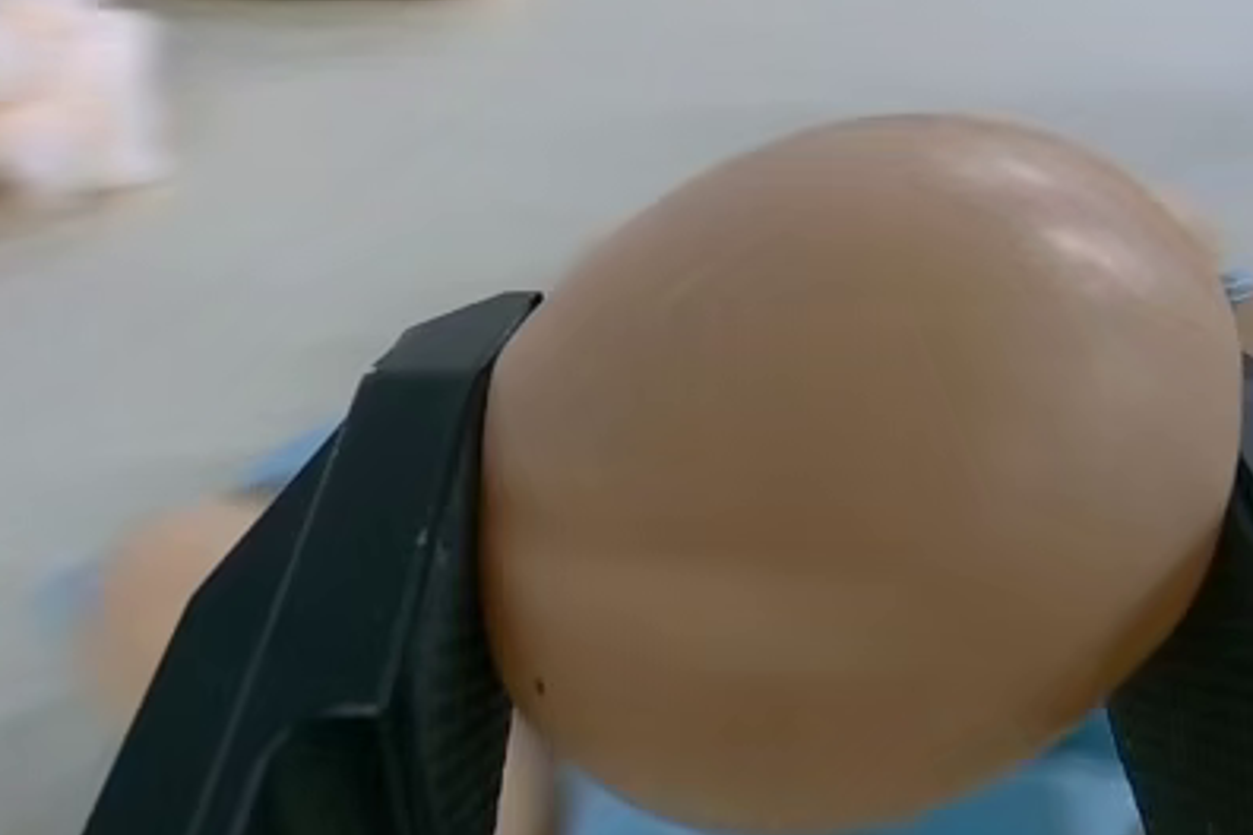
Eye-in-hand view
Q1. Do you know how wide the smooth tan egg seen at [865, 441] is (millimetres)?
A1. 43 mm

